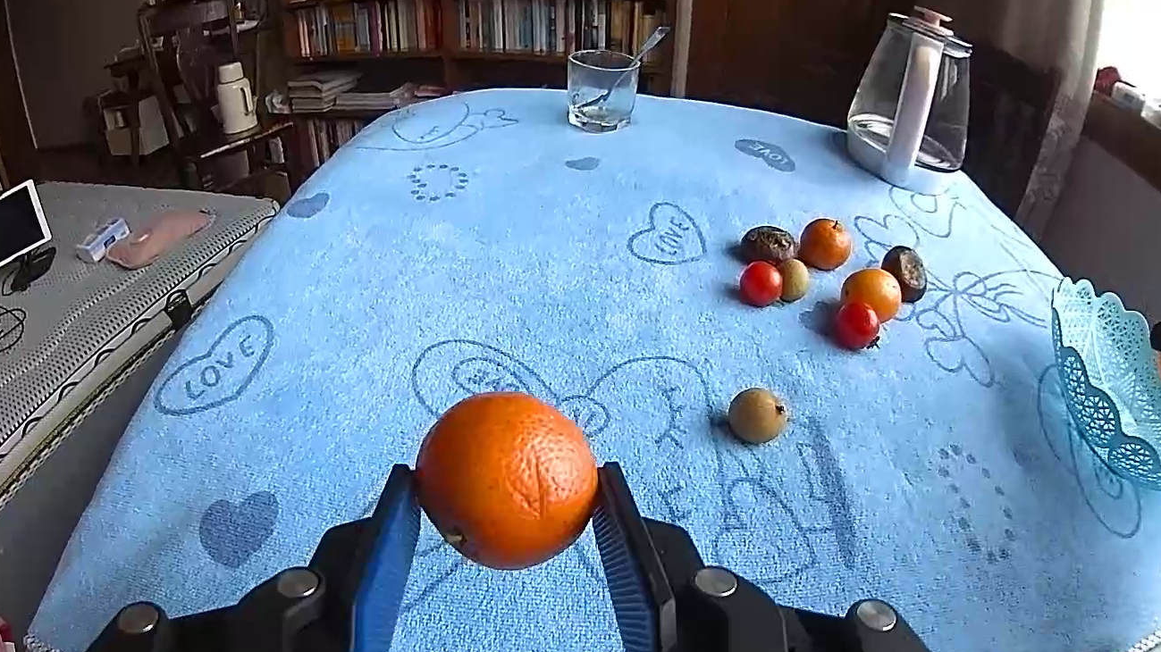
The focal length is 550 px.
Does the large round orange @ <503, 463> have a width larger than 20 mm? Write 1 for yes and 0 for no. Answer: 1
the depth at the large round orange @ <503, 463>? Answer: approx. 101 mm
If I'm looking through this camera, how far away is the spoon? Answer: approx. 506 mm
